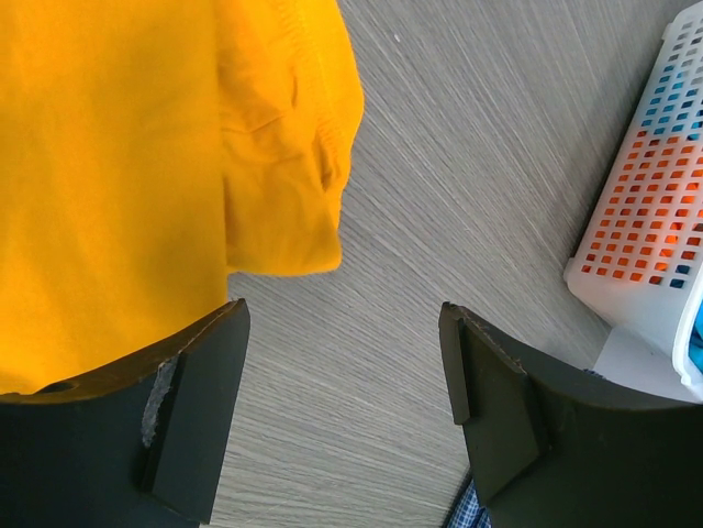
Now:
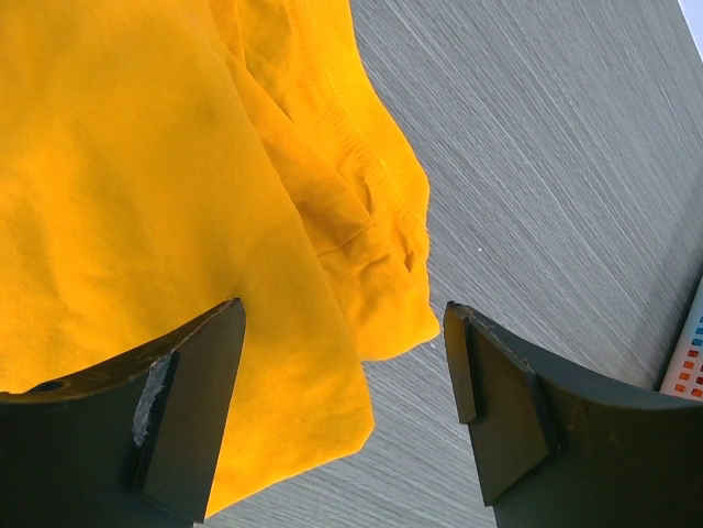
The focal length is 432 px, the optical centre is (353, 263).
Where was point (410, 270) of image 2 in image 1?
moved
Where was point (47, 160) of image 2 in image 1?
out of view
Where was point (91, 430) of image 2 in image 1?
on the gripper
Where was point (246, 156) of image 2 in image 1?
out of view
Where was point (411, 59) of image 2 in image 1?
out of view
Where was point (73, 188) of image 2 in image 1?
out of view
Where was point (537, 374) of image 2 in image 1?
on the gripper
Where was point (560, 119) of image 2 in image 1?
out of view
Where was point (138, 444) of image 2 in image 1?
on the gripper
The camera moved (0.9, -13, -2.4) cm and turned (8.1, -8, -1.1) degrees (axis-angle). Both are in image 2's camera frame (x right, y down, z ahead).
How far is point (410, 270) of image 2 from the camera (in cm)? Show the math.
Same point in image 1: it moved, so can't triangulate
Depth by eye ≈ 20.7 cm
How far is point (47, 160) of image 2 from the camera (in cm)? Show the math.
Same point in image 1: out of view, so can't triangulate
Depth by eye ≈ 12.8 cm
